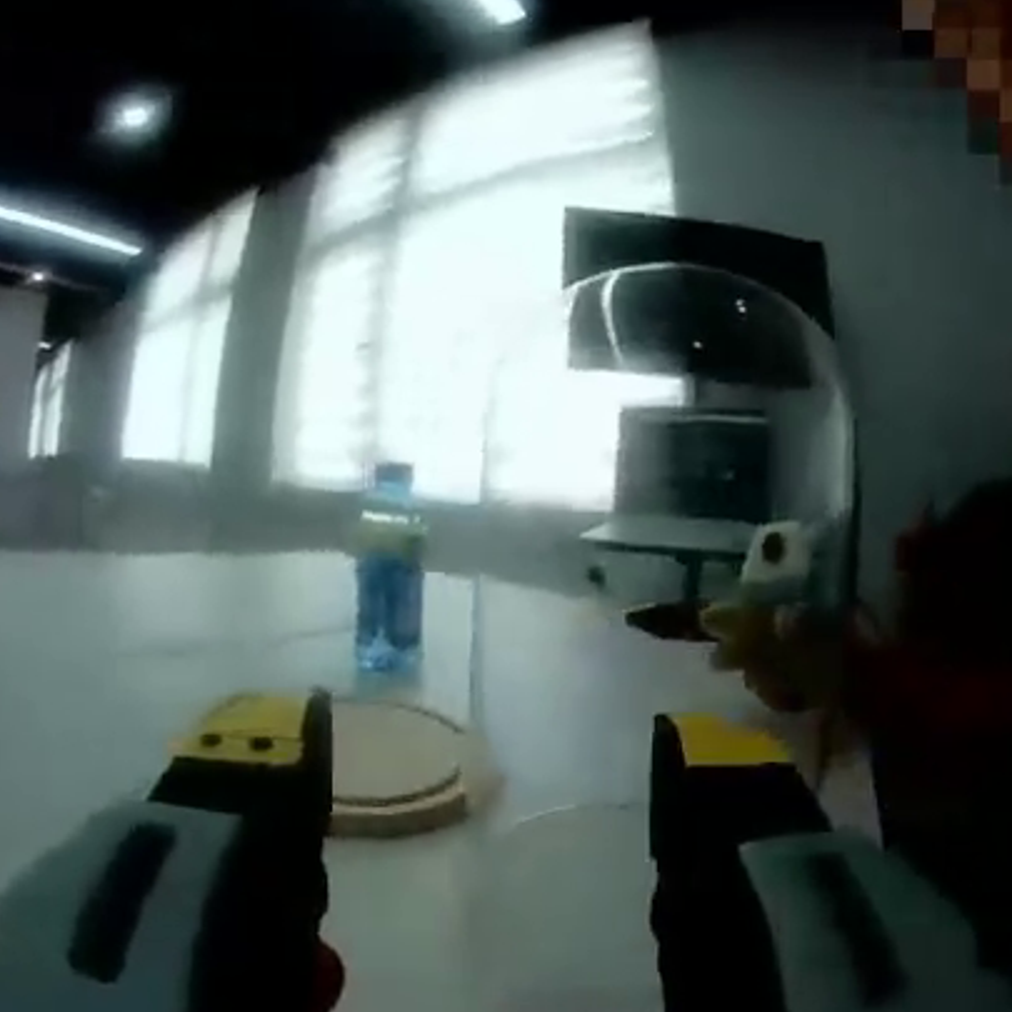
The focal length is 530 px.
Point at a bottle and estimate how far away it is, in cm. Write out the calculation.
Pixel: (388, 540)
Edge pixels: (356, 568), (421, 568)
Span in pixels = 421 - 356 = 65 px
Physical span ≈ 6.6 cm
Depth = focal length * physical span / span in pixels = 530 * 6.6 / 65 = 53.8 cm
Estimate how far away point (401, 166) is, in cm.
206.7
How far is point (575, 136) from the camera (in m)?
1.585
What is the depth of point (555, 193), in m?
1.616
